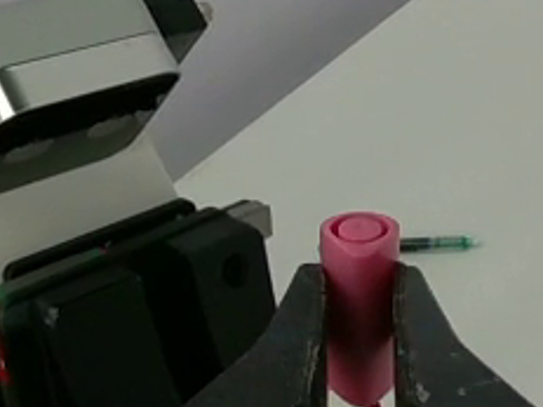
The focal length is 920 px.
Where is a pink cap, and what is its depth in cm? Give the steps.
Position in the image: (358, 243)
Opposite edges: (359, 212), (359, 405)
Size in pixels = 405 − 212 = 193 px
Actual size ≈ 3.0 cm
Distance from the camera = focal length × actual size ÷ size in pixels = 920 × 3.0 ÷ 193 = 14.3 cm
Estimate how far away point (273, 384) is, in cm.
9.6
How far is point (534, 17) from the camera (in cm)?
79.6
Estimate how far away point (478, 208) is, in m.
0.656
